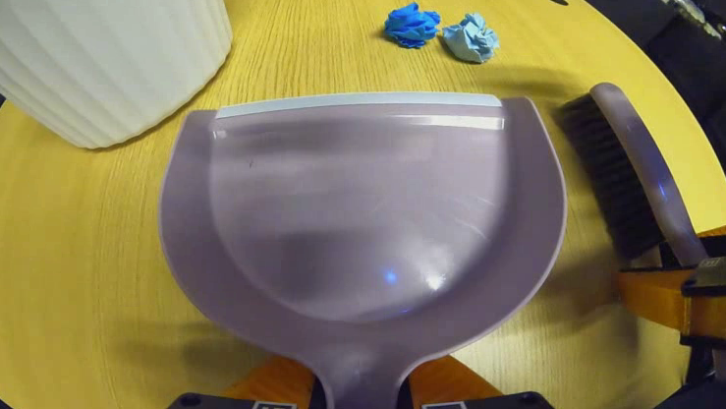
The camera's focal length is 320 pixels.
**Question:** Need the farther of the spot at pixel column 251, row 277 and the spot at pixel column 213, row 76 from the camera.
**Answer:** the spot at pixel column 213, row 76

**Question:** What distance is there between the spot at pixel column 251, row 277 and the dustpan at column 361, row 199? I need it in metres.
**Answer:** 0.07 metres

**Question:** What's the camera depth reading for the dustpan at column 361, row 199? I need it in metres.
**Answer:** 0.16 metres

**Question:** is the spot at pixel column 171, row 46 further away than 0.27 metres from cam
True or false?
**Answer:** false

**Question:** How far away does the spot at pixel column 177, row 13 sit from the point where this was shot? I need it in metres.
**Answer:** 0.14 metres

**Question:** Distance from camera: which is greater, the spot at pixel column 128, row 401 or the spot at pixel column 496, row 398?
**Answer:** the spot at pixel column 128, row 401

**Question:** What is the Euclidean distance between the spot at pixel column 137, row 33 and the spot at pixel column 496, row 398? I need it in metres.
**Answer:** 0.25 metres

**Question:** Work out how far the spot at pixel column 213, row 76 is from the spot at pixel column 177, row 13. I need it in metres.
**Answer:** 0.08 metres

